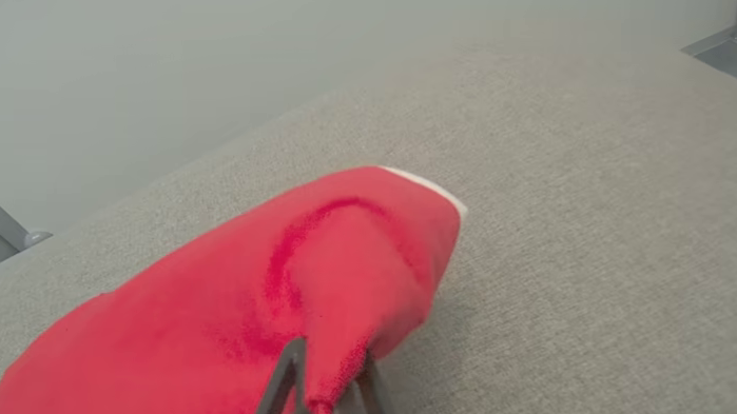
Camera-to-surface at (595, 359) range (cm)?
17.1 cm

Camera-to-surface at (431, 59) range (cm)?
37.5 cm

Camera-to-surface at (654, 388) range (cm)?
16.0 cm

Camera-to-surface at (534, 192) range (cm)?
23.6 cm

